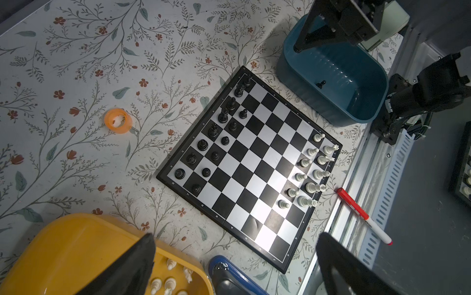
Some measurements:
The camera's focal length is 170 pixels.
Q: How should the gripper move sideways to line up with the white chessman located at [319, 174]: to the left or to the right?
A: right
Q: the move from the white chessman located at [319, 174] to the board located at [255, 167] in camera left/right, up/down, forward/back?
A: 5.2 inches left, 0.6 inches up, 0.5 inches back
